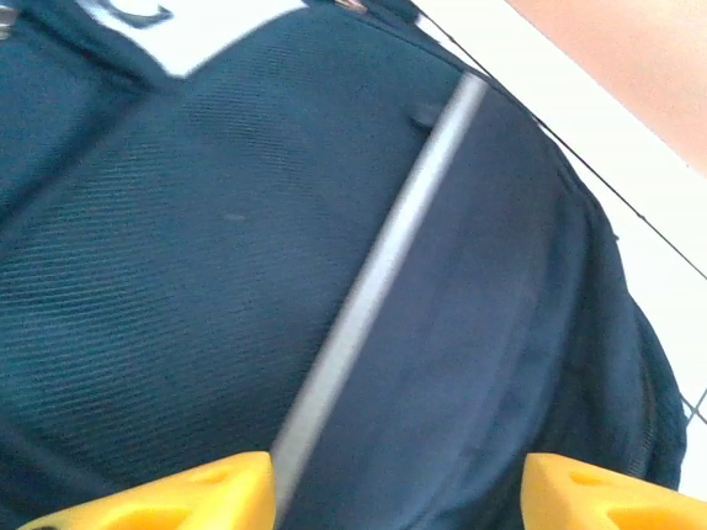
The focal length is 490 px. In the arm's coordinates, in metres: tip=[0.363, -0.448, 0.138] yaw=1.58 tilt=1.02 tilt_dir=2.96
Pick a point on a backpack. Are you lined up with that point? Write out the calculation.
Backpack: pixel (192, 221)
Where the gripper would land if lowered straight down: (335, 514)
Offset right in the picture ≈ -0.056 m
Offset up in the picture ≈ 0.087 m
Picture right, in the arm's axes = (cos(yaw), sin(yaw)) = (cos(1.58), sin(1.58)) = (-0.009, 1.000)
Picture up, in the arm's axes = (-sin(yaw), cos(yaw)) = (-1.000, -0.009)
Move = offset right × picture right + offset up × picture up = -0.056 × (-0.009, 1.000) + 0.087 × (-1.000, -0.009) = (-0.086, -0.057) m
Target = tip + move = (0.363, -0.448) + (-0.086, -0.057) = (0.277, -0.505) m
Length of the move = √((-0.086)² + (-0.057)²) = 0.103 m
Lined up (within 0.02 m)? 0.103 ≥ 0.02, so no
